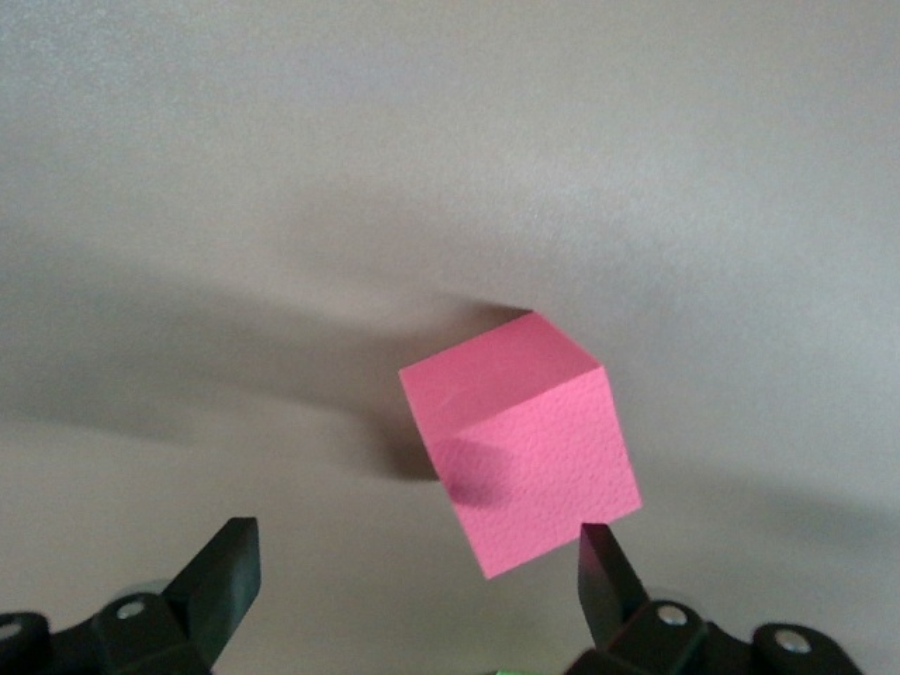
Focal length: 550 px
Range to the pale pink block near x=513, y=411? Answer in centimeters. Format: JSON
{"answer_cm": 16.8}

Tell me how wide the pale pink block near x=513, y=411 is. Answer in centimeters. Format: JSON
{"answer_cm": 6.0}

